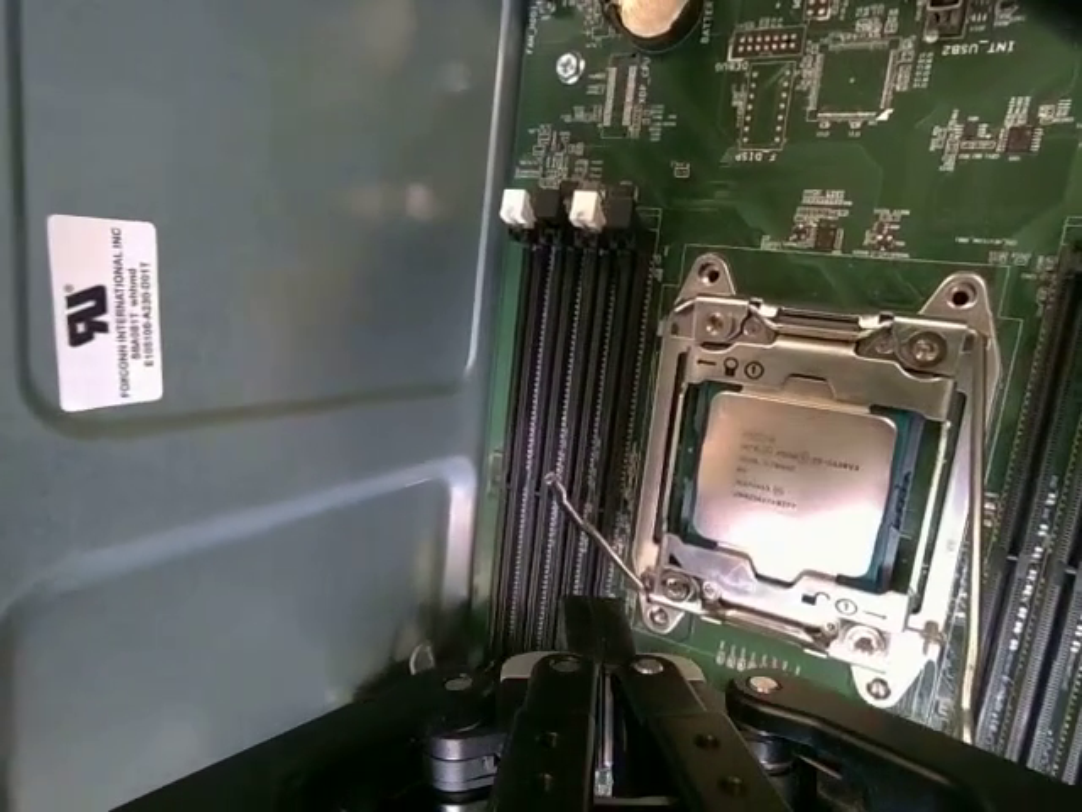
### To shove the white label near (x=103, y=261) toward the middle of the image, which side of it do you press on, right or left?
Left.

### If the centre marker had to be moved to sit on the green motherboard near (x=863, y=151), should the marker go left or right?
Right.

